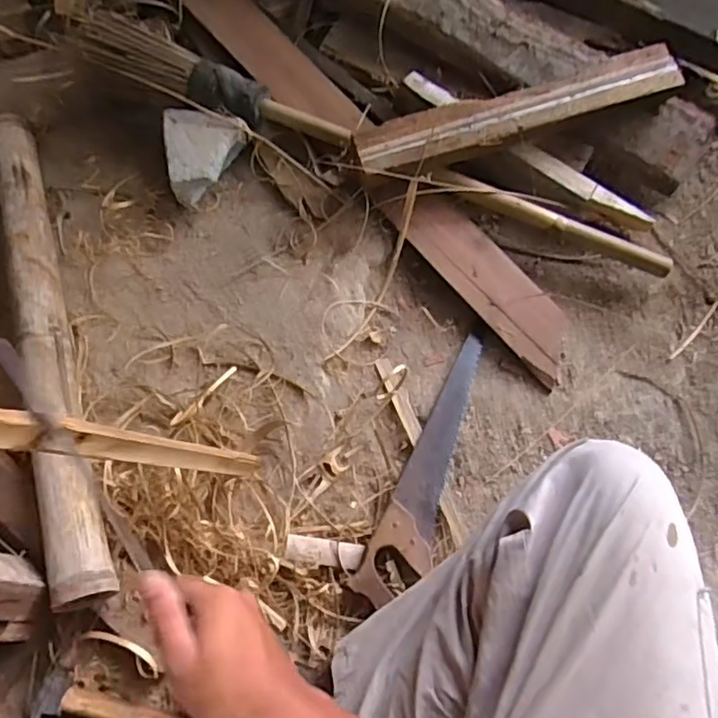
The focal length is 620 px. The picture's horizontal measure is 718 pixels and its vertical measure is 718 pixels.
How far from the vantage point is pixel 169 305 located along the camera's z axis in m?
0.843

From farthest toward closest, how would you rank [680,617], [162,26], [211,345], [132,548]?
1. [162,26]
2. [211,345]
3. [132,548]
4. [680,617]

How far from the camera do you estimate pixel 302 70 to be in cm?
91.7

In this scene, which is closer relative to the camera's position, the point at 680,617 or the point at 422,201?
the point at 680,617

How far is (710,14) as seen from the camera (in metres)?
0.972

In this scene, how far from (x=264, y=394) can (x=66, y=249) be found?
37.2cm

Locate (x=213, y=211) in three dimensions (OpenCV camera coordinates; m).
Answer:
(-0.211, -0.215, 0.896)

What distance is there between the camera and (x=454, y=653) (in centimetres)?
51.1

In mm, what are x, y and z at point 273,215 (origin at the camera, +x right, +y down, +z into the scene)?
(-124, -207, 890)

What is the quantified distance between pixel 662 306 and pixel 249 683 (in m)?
0.726

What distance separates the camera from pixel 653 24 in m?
0.907

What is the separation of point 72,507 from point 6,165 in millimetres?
514

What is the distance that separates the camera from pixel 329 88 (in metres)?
0.910

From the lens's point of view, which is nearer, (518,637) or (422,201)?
(518,637)

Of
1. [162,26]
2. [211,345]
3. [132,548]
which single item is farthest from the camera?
[162,26]

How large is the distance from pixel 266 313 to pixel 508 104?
0.423m

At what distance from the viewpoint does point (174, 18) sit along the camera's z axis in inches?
37.24

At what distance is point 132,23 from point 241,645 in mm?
864

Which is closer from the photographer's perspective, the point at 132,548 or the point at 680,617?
the point at 680,617

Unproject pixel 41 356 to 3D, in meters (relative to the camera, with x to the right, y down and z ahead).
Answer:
(-0.377, -0.003, 0.728)

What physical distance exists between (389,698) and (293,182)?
65.2 cm

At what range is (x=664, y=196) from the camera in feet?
2.930

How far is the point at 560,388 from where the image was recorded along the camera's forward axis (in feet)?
2.644
